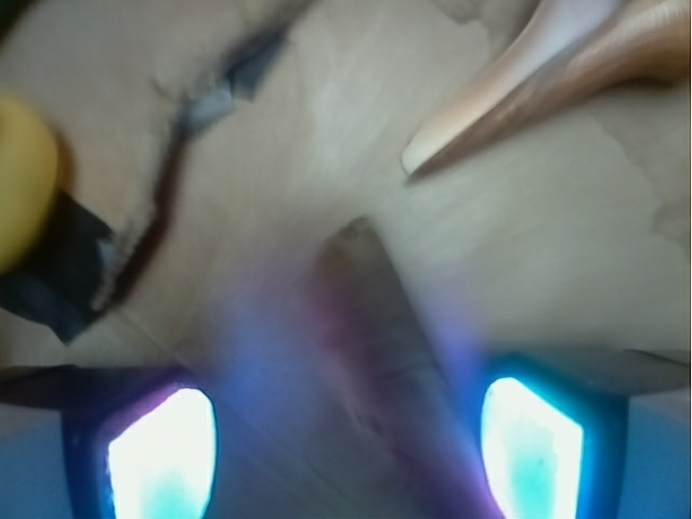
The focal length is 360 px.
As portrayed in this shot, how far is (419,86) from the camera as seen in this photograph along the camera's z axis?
0.064 metres

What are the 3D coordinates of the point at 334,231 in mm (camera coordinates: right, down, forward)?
(-2, -5, 67)

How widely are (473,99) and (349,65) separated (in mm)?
23

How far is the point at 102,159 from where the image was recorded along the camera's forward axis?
0.065 m

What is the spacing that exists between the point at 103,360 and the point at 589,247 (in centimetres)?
9.8

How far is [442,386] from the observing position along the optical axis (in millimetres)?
68

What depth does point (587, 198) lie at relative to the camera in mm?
64

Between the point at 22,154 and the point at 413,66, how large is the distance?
2.75 inches

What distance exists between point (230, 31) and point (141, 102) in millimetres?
21

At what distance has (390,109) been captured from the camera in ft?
0.211

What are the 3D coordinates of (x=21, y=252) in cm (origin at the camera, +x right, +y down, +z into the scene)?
(-6.0, -0.1, 5.9)

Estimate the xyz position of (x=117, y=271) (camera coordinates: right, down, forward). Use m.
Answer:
(-0.045, 0.002, 0.067)

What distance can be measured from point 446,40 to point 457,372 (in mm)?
61

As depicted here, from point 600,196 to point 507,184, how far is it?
0.017 m

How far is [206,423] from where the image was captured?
0.070 metres

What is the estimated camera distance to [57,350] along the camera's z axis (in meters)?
0.069

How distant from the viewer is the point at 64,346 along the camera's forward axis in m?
0.069

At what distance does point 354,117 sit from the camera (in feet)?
0.212
